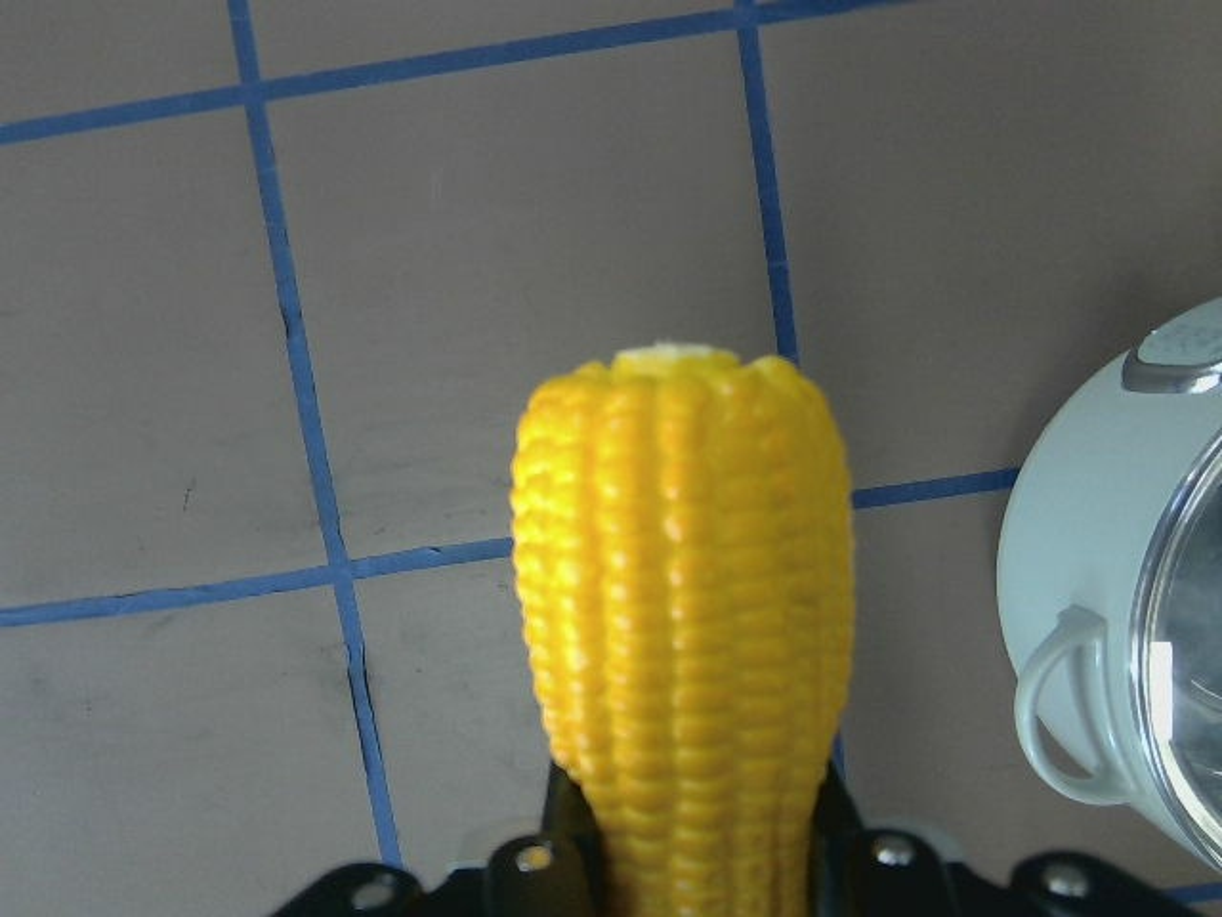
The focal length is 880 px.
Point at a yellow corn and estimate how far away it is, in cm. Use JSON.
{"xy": [680, 495], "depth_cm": 11.5}
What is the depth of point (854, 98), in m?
0.422
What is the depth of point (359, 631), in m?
0.456
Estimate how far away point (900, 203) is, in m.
0.428
